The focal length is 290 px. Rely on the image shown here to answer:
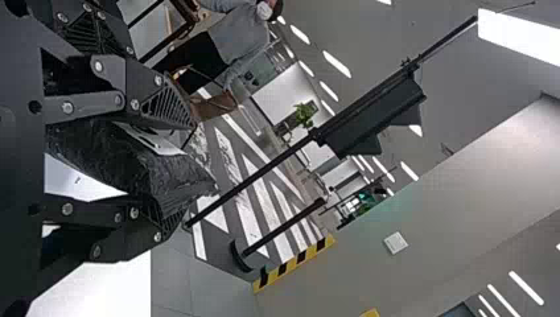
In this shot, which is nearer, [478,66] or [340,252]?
[340,252]

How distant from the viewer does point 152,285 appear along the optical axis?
148.0 cm

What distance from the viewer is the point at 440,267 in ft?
5.94

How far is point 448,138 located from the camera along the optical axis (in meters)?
4.15

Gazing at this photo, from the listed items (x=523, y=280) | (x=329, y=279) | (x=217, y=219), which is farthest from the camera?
(x=523, y=280)

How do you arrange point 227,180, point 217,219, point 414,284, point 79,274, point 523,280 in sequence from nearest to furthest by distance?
point 79,274 → point 414,284 → point 217,219 → point 227,180 → point 523,280

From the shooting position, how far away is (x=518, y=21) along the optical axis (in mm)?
1843

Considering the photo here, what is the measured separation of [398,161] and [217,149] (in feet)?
15.85

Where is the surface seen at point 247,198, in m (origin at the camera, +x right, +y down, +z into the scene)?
(-0.472, 0.536, 3.690)

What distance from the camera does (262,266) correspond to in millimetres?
2839

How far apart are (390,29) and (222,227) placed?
10.824 ft

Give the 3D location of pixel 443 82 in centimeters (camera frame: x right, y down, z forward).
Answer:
(190.8, -89.8, 342.7)

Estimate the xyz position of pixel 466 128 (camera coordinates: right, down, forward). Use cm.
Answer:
(226.7, -35.2, 353.9)

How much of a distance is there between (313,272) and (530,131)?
73.71 inches

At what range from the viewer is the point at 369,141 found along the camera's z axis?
6.645ft

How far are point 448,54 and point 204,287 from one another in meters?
3.19

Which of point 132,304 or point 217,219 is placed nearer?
point 132,304

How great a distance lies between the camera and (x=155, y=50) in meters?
1.73

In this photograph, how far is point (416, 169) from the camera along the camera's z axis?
630.3 centimetres

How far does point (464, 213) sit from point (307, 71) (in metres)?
6.36

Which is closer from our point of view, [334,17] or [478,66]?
[478,66]

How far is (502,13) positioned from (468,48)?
85.0cm

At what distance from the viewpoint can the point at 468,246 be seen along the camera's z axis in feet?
5.92
